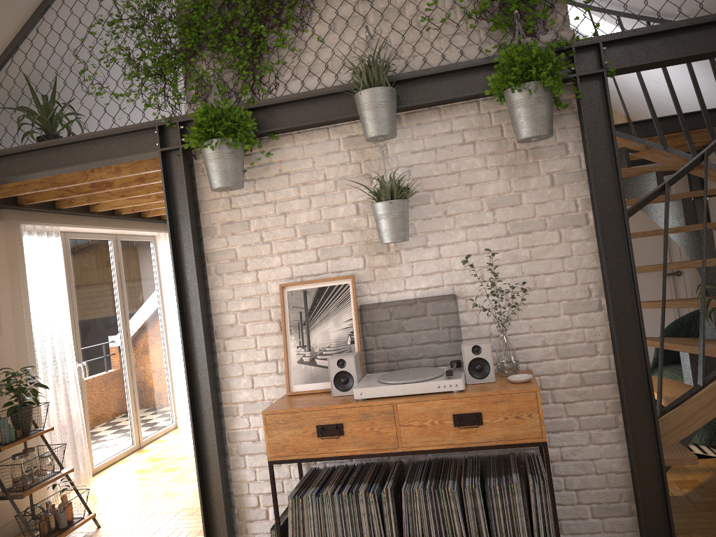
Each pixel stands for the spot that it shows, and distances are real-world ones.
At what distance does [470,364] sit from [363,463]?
821mm

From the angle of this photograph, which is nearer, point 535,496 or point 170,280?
point 535,496

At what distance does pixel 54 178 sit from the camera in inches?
166

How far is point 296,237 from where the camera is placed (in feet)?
11.0

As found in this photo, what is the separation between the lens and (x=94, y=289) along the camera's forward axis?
6.06 meters

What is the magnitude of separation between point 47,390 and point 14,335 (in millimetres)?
534

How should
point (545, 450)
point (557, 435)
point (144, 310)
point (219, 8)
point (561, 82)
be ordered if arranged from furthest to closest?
point (144, 310)
point (219, 8)
point (557, 435)
point (561, 82)
point (545, 450)

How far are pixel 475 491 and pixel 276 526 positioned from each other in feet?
3.06

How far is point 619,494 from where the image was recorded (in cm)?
301

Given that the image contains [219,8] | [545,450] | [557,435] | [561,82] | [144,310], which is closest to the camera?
[545,450]

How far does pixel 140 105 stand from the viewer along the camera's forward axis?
5.13 m

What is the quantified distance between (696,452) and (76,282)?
5325 mm

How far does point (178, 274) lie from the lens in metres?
3.42

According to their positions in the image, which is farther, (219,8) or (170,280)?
(170,280)

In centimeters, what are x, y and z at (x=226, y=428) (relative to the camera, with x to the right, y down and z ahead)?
(-72, 103, 341)

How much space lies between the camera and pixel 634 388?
2965 mm

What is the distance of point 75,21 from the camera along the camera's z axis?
155 inches

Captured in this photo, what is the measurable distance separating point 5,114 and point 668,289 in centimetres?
698

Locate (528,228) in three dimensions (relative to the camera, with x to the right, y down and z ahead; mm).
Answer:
(856, -70, 3114)

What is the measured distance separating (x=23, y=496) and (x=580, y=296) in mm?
3578

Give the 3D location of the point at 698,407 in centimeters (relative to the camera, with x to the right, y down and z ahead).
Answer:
(168, 82, 305)

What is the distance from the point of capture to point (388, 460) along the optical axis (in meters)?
3.24
